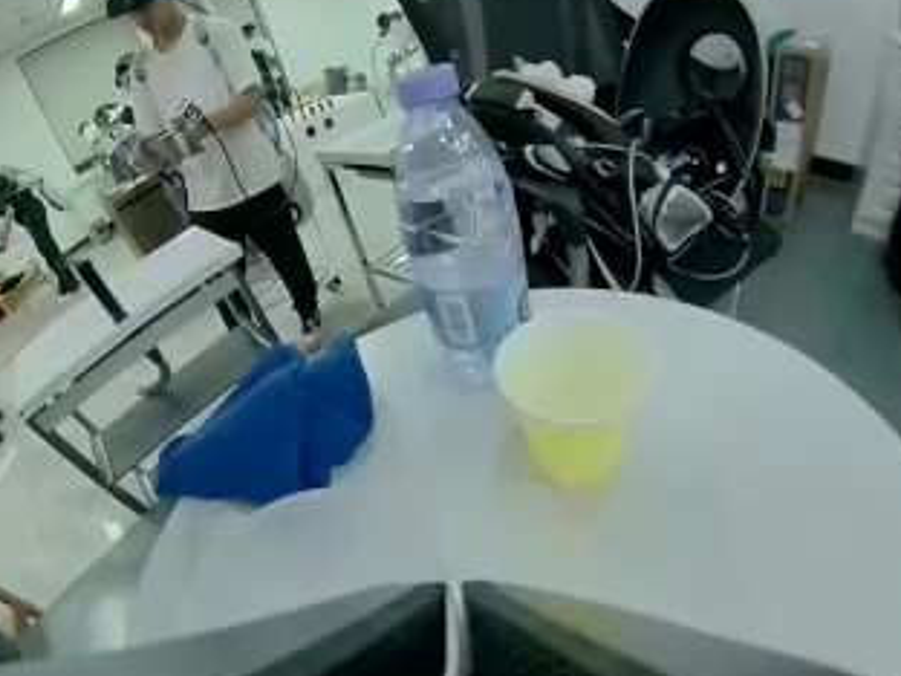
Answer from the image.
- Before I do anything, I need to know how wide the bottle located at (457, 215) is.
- 6.2 cm
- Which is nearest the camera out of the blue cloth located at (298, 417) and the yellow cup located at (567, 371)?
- the yellow cup
